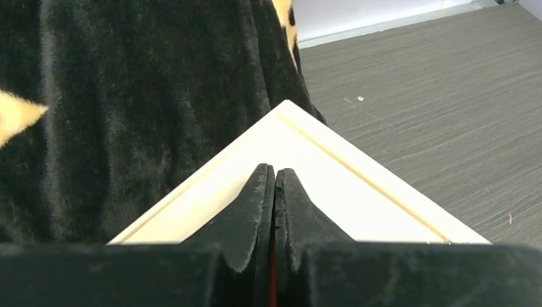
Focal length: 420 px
Input: the point at 360,86 further than 1 metre from cam
Return a boolean.
Output: False
Input: What's the distance to the point at 14,187 from the camera position, in meters?
Output: Roughly 0.221 metres.
Input: Which object has the greater depth, the point at 47,276 or the point at 394,201?
Output: It would be the point at 394,201.
Input: Checking: how far is the point at 438,229 from my camera right now, in meters?
Output: That's 0.137 metres.
